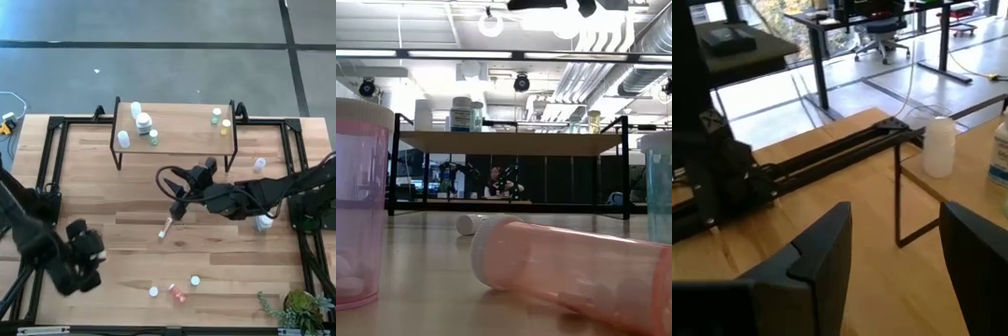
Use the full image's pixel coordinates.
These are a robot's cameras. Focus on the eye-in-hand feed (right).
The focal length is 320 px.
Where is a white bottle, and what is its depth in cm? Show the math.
Pixel: (940, 143)
Opposite edges: (934, 177), (943, 116)
Size in the image = √((943 - 934)² + (177 - 116)²) = 62 px
True size ≈ 6.8 cm
Distance from the camera = focal length × true size / size in the image = 320 × 6.8 / 62 = 35.1 cm
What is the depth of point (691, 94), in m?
0.45
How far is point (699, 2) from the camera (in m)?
2.88
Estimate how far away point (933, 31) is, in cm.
440.8
